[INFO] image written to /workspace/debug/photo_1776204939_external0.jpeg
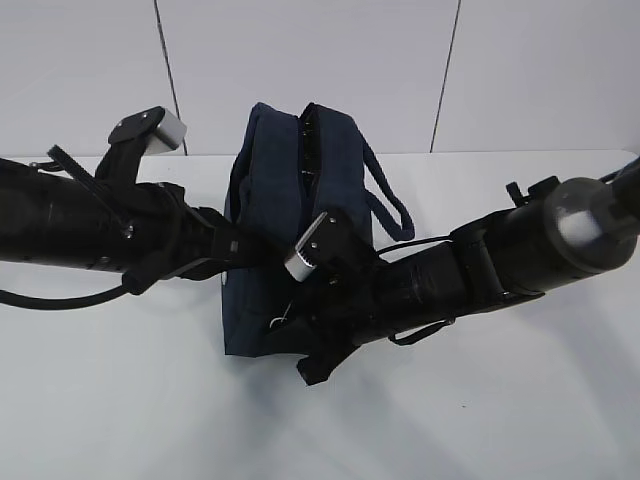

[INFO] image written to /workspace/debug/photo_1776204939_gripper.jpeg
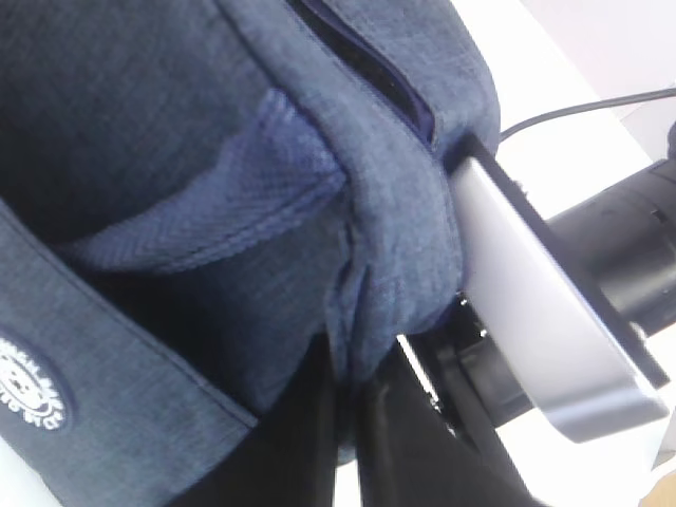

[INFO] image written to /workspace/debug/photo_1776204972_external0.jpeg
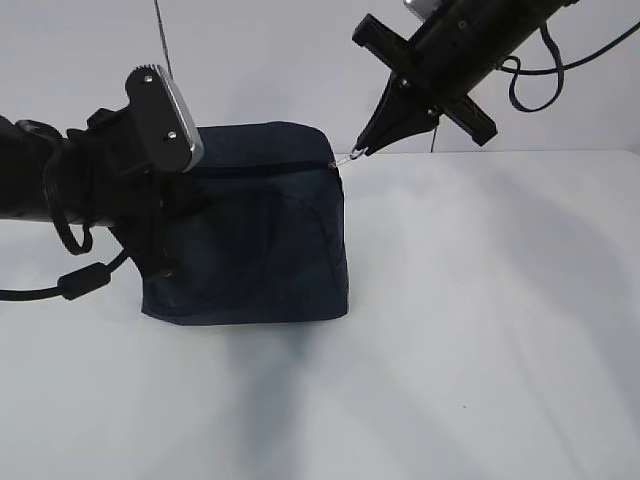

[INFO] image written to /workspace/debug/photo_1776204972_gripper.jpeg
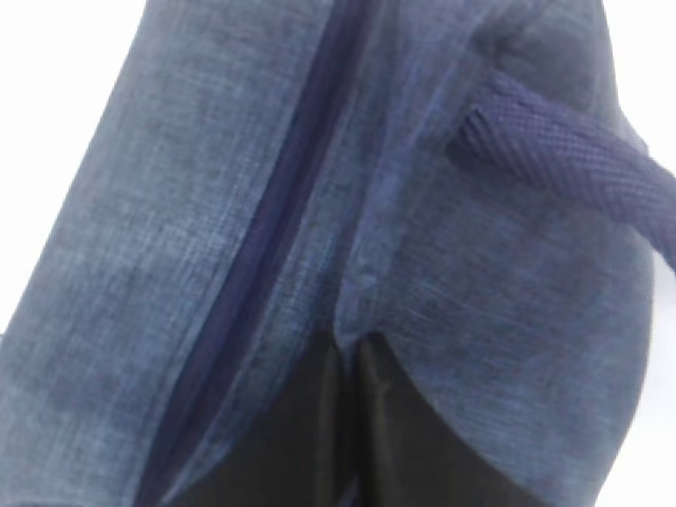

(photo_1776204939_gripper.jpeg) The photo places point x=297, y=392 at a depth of four inches.
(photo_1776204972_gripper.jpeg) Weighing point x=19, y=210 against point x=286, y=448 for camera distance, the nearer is point x=286, y=448.
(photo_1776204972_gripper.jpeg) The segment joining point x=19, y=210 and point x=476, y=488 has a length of thirteen inches.
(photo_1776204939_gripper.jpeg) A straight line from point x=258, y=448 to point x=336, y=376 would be one inch long.
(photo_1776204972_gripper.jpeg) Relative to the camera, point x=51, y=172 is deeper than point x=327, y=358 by eight inches.
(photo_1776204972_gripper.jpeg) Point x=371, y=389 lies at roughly four inches from the camera.
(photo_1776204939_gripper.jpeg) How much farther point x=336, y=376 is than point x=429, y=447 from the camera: one inch.
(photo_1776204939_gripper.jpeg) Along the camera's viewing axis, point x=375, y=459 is three inches out.
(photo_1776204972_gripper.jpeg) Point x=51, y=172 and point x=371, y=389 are eleven inches apart.
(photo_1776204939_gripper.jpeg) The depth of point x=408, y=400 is three inches.
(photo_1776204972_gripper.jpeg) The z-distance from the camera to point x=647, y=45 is nine inches.
